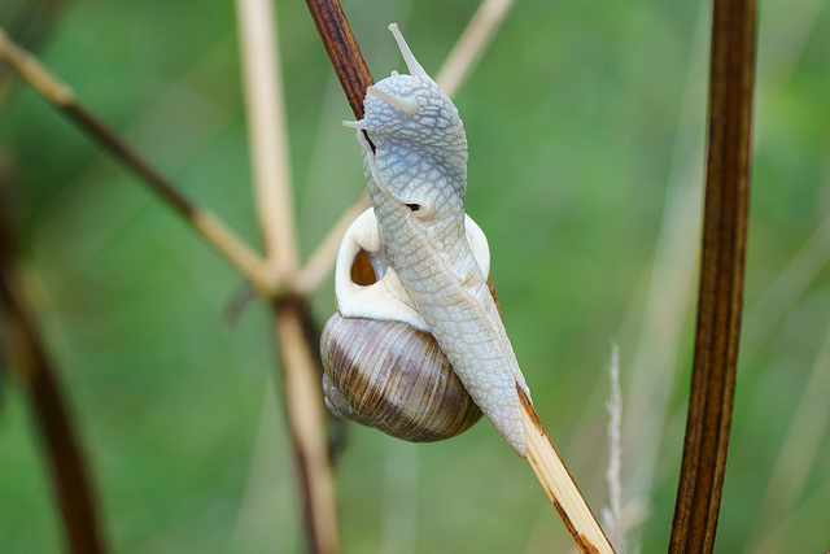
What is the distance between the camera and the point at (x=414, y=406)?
0.200 metres
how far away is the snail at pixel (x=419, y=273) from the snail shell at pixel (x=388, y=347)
0.014 metres
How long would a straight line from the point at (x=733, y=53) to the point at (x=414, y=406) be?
0.088 metres
